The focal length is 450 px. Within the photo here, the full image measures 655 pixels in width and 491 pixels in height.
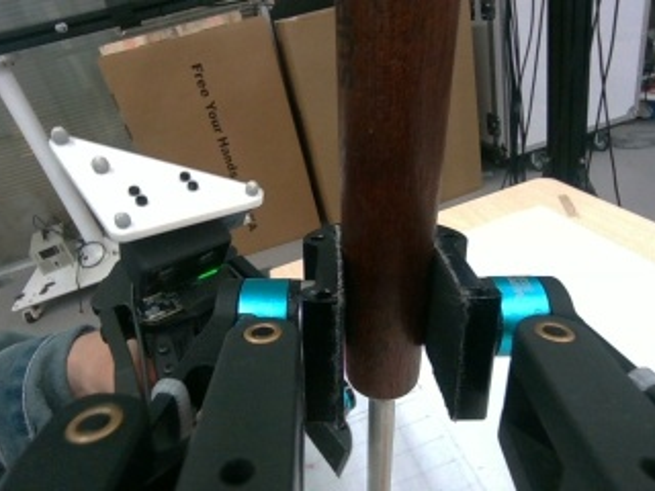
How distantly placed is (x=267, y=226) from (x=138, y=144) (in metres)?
0.623

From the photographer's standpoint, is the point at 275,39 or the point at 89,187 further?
the point at 275,39

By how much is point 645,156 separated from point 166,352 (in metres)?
2.479

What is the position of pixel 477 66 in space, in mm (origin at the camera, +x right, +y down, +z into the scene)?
(701, -835, 2049)

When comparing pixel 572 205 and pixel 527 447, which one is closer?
pixel 527 447

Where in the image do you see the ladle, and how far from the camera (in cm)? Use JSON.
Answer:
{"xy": [396, 185], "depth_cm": 8.0}

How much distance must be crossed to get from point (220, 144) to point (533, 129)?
4.629ft

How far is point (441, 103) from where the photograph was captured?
2.98 inches

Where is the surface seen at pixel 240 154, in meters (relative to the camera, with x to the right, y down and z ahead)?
(-0.362, -0.380, 1.861)

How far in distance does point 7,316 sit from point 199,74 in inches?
58.50

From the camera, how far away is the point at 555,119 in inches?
51.19

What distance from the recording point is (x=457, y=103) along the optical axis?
192.4 cm

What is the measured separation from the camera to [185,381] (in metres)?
0.069

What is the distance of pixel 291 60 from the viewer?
1686 millimetres

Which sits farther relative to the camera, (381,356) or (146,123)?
(146,123)

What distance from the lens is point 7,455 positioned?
30.2 cm

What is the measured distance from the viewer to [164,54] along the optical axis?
163.6 centimetres

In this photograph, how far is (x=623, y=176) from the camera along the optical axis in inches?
76.82
